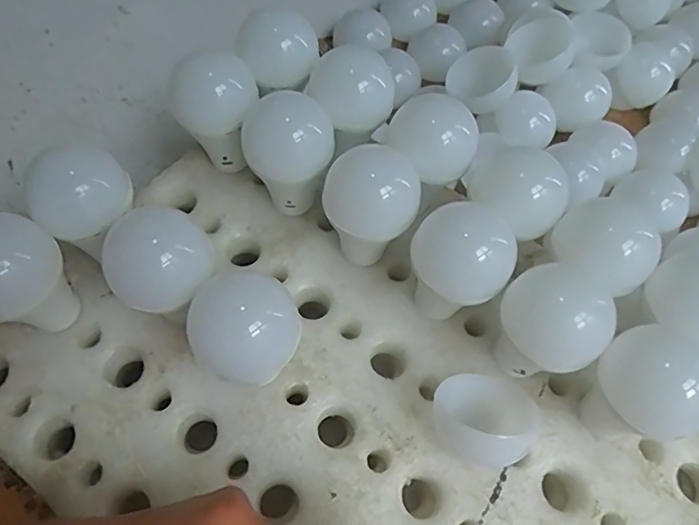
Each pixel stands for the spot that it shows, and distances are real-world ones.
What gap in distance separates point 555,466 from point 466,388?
0.261 ft

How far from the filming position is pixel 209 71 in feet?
1.307

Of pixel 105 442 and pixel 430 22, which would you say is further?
pixel 430 22

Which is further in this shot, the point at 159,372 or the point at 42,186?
the point at 159,372

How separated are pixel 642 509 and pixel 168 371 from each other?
0.325 metres

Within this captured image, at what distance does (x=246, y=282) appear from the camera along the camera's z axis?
1.064 ft

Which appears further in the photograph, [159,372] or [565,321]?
[159,372]

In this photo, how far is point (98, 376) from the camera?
378 mm

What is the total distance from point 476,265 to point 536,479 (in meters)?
0.149

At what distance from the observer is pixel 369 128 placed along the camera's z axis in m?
0.426

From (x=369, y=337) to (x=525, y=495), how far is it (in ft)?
0.476

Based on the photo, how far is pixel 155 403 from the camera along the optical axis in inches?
14.68

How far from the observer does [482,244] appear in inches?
14.03

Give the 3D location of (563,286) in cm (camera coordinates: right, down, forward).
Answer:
(13.1, 1.5, 34.8)

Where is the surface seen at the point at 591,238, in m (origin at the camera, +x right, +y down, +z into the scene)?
(0.156, -0.016, 0.368)

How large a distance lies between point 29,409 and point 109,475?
0.072 meters

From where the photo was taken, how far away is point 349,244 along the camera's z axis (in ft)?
1.418

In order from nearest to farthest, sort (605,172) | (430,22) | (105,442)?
(105,442) → (605,172) → (430,22)

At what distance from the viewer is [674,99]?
61.9 cm

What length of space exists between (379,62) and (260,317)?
22.2 cm

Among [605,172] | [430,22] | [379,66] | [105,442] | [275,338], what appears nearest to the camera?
[275,338]

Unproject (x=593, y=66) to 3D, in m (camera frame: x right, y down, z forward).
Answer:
(0.251, -0.202, 0.589)

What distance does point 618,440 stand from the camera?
387 mm
